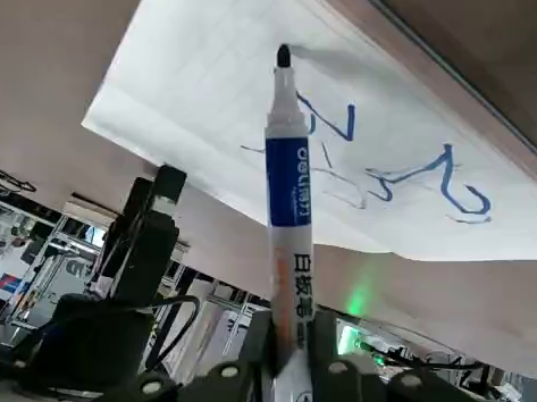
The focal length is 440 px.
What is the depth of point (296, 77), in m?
0.153
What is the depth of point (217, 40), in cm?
15.0
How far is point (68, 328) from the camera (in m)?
0.313
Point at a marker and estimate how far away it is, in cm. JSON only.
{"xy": [286, 132], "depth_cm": 13.3}
